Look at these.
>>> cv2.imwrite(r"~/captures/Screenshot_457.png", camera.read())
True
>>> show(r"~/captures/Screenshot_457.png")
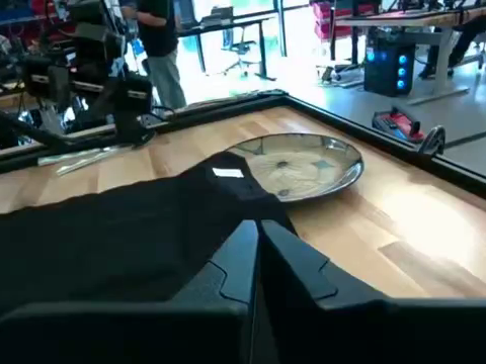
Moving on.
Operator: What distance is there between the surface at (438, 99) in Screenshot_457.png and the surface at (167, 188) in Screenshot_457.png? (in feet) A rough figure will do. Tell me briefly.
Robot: Looks like 12 ft.
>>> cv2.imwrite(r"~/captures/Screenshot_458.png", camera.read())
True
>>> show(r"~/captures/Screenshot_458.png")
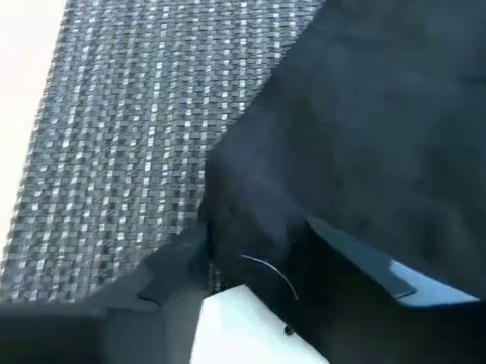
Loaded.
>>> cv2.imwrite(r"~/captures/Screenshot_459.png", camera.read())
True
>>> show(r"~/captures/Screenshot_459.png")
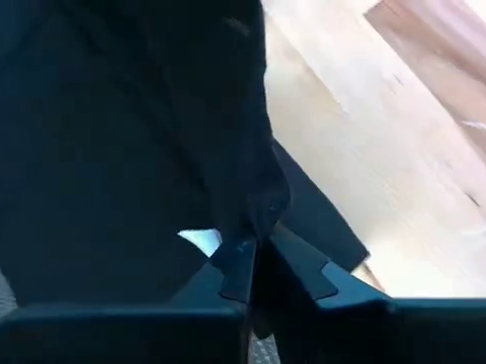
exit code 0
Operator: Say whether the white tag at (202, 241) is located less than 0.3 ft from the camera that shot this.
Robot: No
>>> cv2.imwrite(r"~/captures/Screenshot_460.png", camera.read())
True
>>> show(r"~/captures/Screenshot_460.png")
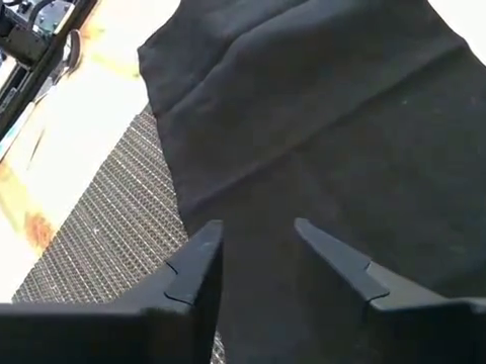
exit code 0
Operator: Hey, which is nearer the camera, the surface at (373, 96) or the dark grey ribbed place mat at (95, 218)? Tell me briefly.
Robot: The surface at (373, 96), by the look of it.
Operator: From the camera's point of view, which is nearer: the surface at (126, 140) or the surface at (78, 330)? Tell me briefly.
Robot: The surface at (78, 330), I think.
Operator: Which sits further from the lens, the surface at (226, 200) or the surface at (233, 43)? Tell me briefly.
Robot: The surface at (233, 43), I'd say.
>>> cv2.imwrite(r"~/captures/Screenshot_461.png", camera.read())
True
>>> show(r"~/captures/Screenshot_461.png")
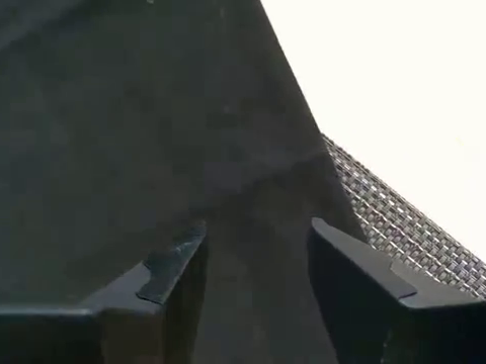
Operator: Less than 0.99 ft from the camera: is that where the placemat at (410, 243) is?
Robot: Yes
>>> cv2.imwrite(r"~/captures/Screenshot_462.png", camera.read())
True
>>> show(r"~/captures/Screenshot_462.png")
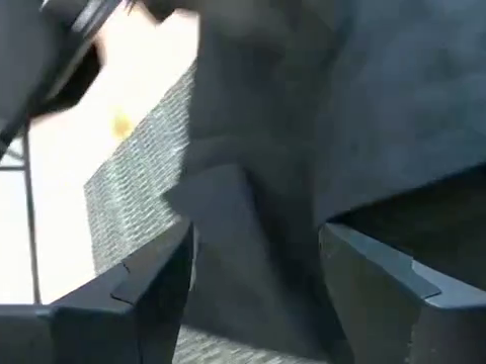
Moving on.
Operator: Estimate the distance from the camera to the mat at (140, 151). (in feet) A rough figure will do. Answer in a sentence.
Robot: The camera is 1 ft from the mat at (140, 151).
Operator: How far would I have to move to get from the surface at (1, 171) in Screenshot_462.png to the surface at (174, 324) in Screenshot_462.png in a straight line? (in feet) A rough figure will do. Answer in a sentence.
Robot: It comes to 2 ft.
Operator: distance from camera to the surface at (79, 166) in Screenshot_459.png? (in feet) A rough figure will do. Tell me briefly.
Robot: Roughly 1 ft from the viewpoint.
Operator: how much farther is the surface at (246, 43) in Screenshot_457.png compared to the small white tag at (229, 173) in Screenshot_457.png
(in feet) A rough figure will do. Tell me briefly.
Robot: Looks like 15 ft.
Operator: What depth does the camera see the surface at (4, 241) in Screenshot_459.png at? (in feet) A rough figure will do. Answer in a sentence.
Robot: The camera is 1 ft from the surface at (4, 241) in Screenshot_459.png.
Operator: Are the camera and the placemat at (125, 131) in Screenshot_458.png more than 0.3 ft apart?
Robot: Yes
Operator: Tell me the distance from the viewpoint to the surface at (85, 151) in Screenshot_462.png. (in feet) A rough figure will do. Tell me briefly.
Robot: Close to 1 ft.
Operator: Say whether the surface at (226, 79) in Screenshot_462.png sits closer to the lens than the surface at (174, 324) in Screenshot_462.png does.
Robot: No
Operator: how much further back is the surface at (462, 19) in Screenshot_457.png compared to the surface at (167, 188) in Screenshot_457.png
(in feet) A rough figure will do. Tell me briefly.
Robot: Close to 9 ft.
